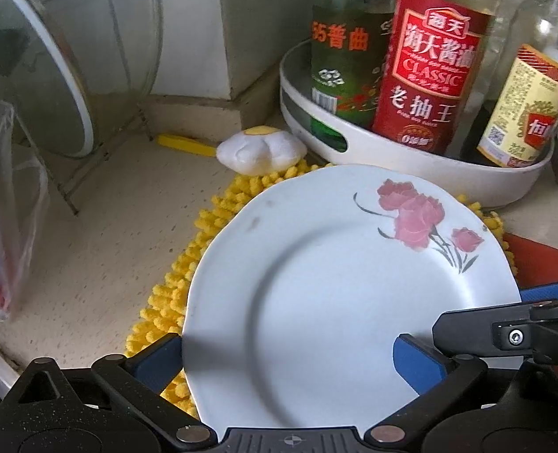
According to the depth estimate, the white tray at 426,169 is 9 inches from the camera.
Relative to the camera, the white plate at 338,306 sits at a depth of 6 inches.
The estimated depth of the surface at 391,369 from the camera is 5 inches.
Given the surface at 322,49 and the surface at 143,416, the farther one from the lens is the surface at 322,49.
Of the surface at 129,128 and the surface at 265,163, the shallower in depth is the surface at 265,163.
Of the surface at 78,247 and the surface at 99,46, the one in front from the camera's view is the surface at 99,46.
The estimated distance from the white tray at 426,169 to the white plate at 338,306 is 5 inches.
